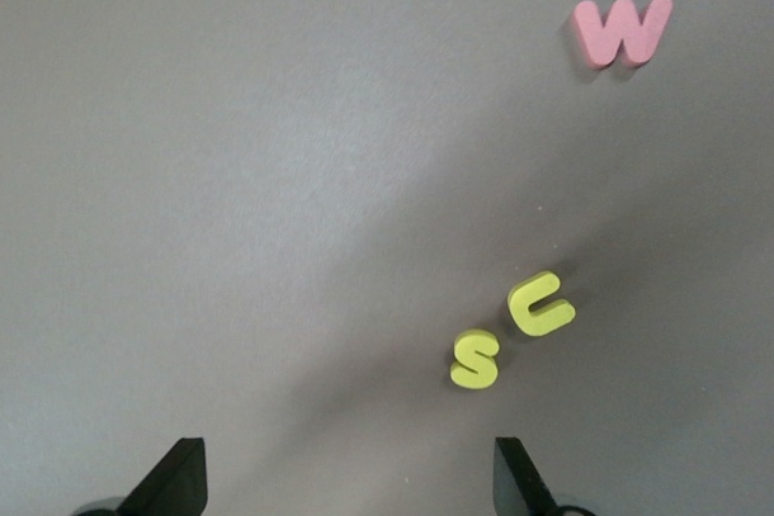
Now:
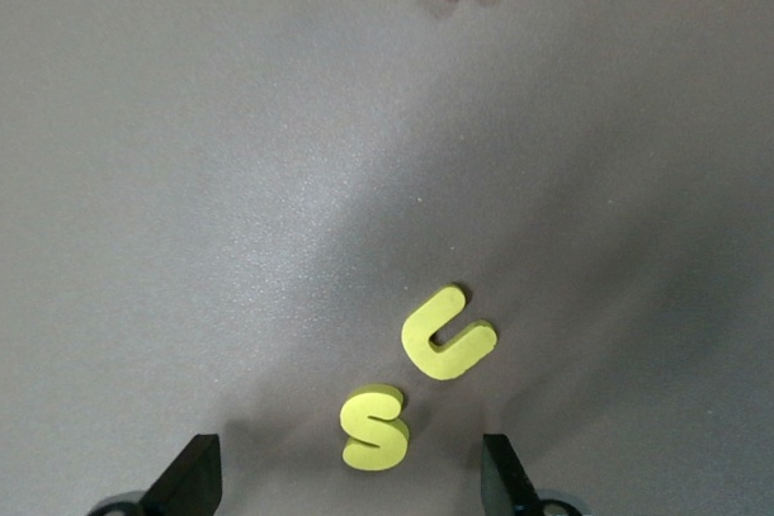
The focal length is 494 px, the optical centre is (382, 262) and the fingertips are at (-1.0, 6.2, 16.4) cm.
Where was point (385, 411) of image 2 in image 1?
[487, 349]
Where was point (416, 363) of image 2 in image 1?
[516, 320]
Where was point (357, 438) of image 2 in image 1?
[463, 364]
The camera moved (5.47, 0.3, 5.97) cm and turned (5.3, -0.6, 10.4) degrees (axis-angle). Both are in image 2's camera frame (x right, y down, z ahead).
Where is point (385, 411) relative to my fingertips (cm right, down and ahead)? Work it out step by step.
Match in image 1: (487, 349)
Lens distortion: small
Corrected for the turn = (487, 349) rotated by (-5.3, 0.6, -10.4) degrees = (513, 376)
Shift in x = 513 - 385 = 128 px
Pixels from centre = 513 - 382 = 131 px
Depth = (focal length * move right - pixels from centre * move ahead) / shift = (494 * 5.47 - 131 * 5.97) / 128 = (2702.18 - 782.07) / 128 = 1920.11 / 128 = 15.0 cm
Right of the camera = (x - centre x) * depth / focal length = (385 - 382) * 15.0 / 494 = 0.1 cm
Down from the camera = (y - centre y) * depth / focal length = (411 - 262) * 15.0 / 494 = 4.5 cm
From the fingertips = (right, down, depth) - fingertips = (0.1, 4.5, 15.0) - (-1.0, 6.2, 16.4) = (1.1, -1.7, -1.4) cm
Is that point where the fingertips would close? maybe
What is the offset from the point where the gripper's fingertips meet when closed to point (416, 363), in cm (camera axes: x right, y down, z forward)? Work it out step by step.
Match in image 1: (516, 320)
Lens distortion: small
Corrected for the turn = (516, 320) rotated by (-5.3, 0.6, -10.4) degrees = (536, 341)
Shift in x = 536 - 416 = 120 px
Pixels from centre = 536 - 382 = 154 px
Depth = (focal length * move right - pixels from centre * move ahead) / shift = (494 * 5.47 - 154 * 5.97) / 120 = (2702.18 - 919.38) / 120 = 1782.8 / 120 = 14.9 cm
Right of the camera = (x - centre x) * depth / focal length = (416 - 382) * 14.9 / 494 = 1.0 cm
Down from the camera = (y - centre y) * depth / focal length = (363 - 262) * 14.9 / 494 = 3.0 cm
From the fingertips = (right, down, depth) - fingertips = (1.0, 3.0, 14.9) - (-1.0, 6.2, 16.4) = (2.0, -3.2, -1.5) cm
Is that point where the fingertips would close? no
